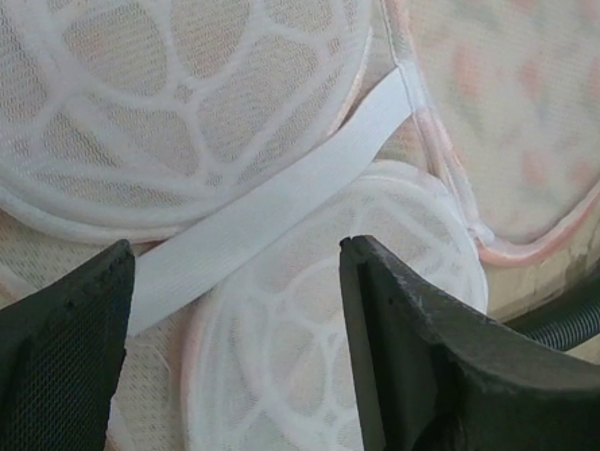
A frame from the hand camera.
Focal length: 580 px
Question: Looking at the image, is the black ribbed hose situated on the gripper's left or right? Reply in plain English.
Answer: For the black ribbed hose, it's right.

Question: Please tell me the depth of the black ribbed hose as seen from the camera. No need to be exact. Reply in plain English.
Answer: About 0.32 meters.

